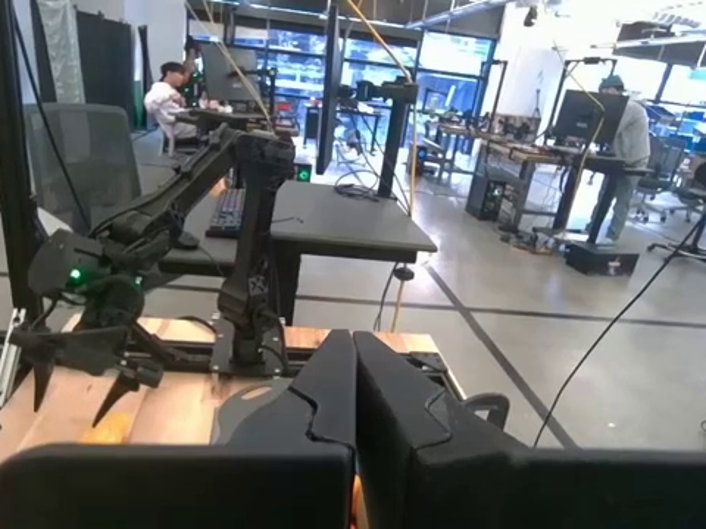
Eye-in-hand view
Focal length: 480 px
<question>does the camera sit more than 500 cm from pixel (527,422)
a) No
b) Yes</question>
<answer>a</answer>
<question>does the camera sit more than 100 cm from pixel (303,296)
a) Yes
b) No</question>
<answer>a</answer>
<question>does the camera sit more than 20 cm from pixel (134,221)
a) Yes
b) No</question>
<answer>a</answer>
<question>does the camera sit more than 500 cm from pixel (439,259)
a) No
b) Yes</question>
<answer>a</answer>
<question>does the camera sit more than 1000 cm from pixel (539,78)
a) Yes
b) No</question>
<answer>b</answer>
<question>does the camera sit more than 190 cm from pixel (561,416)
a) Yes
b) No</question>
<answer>a</answer>
